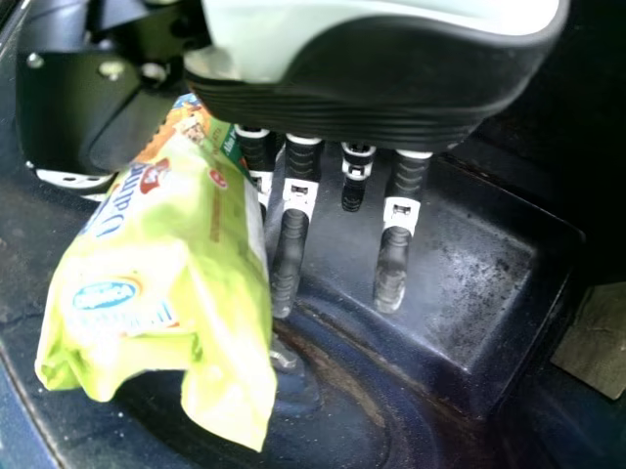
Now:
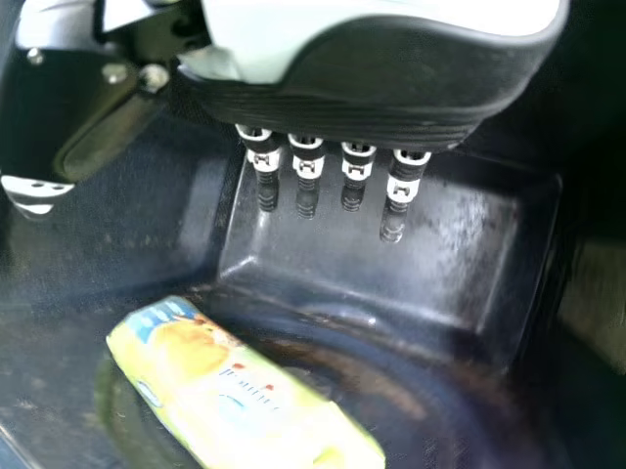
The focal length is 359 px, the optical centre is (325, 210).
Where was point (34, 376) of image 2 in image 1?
[17, 231]
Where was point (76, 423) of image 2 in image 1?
[35, 279]
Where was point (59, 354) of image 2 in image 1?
[49, 228]
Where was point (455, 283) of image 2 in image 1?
[454, 316]
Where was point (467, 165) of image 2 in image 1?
[495, 200]
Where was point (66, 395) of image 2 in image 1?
[38, 256]
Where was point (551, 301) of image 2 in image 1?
[546, 349]
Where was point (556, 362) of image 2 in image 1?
[537, 405]
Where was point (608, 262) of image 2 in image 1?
[615, 302]
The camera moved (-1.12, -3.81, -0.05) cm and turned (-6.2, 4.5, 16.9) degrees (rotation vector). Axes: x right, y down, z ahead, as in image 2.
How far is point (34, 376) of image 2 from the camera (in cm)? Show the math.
Match in image 1: (17, 231)
Lens distortion: too large to triangulate
Depth by eye ≈ 12.1 cm
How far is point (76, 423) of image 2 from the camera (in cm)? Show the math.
Match in image 1: (35, 279)
Lens distortion: too large to triangulate
Depth by eye ≈ 10.8 cm
